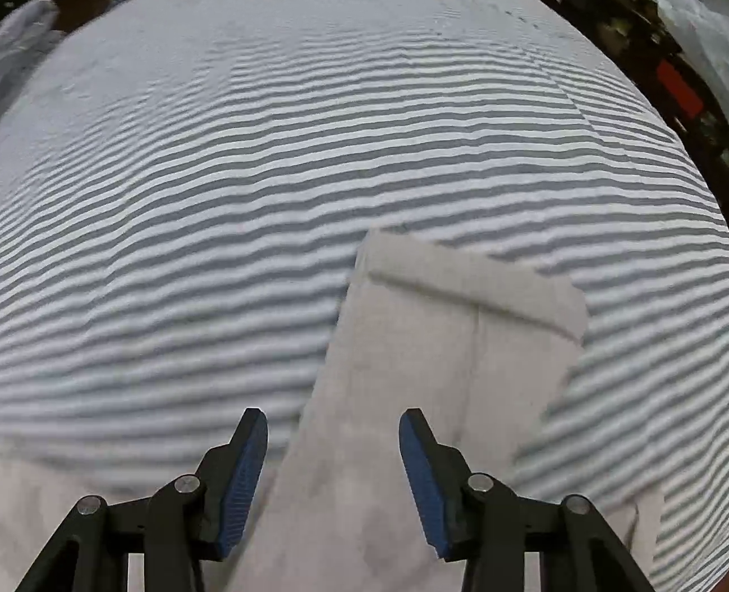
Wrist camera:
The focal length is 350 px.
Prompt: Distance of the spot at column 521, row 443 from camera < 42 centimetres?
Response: yes

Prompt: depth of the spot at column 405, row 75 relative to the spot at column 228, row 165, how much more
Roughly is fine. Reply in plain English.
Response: The spot at column 405, row 75 is farther by 4 centimetres.

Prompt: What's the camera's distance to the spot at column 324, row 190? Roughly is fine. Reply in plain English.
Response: Maybe 24 centimetres.

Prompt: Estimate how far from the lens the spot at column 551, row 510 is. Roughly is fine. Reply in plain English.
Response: Maybe 6 centimetres.

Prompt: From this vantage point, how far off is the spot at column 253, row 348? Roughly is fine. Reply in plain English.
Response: Roughly 20 centimetres.

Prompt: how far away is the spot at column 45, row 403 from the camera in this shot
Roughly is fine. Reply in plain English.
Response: Depth: 18 centimetres.

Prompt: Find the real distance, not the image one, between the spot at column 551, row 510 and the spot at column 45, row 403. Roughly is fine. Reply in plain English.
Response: Somewhere around 33 centimetres.

